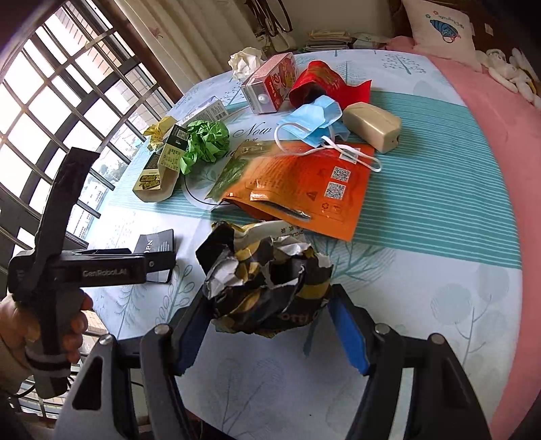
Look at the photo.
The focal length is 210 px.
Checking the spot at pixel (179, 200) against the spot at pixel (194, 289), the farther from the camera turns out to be the spot at pixel (179, 200).
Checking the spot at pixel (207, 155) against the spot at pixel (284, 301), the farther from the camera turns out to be the spot at pixel (207, 155).
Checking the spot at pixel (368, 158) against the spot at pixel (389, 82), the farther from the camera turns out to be the spot at pixel (389, 82).
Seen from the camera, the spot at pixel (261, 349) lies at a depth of five inches.
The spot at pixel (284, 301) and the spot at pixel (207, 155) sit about eight inches from each other.
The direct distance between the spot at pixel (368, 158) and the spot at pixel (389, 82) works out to eight inches.
